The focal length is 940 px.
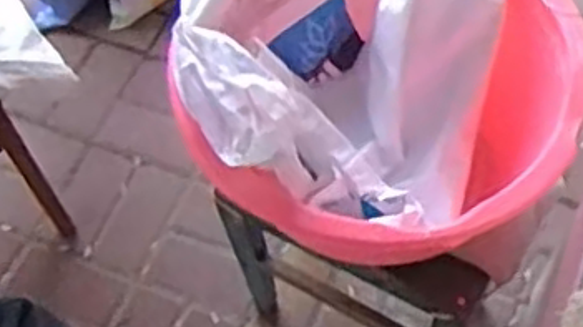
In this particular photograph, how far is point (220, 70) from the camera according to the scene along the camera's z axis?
0.895m

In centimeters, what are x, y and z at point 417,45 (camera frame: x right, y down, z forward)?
(13.6, -12.8, 101.1)

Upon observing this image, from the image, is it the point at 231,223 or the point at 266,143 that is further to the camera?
the point at 231,223

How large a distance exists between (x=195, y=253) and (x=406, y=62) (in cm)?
68.6

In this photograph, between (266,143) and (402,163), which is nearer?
(266,143)

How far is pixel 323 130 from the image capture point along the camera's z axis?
0.923m

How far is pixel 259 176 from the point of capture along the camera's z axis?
908 millimetres

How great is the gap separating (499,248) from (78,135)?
93.5 cm

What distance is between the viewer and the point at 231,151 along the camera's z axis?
0.858 m

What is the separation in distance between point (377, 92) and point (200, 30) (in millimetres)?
212

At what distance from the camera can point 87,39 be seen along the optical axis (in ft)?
5.849

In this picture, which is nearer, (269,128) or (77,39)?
(269,128)

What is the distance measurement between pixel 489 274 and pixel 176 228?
0.692 m

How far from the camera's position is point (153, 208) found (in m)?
1.615

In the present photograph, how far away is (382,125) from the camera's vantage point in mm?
1038

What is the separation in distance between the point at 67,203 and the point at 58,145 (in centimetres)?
14.0

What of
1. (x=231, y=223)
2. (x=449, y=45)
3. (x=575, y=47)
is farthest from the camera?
(x=231, y=223)

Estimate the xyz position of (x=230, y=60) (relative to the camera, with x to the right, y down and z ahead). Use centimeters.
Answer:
(-5.7, -9.7, 90.0)

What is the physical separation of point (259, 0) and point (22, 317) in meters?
0.715

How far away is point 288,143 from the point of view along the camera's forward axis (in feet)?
2.757

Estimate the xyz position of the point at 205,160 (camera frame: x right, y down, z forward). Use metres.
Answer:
(-0.082, -0.003, 0.918)

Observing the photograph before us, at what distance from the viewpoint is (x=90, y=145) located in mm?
1702

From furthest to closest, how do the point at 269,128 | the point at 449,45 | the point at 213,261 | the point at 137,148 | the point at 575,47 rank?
1. the point at 137,148
2. the point at 213,261
3. the point at 449,45
4. the point at 575,47
5. the point at 269,128
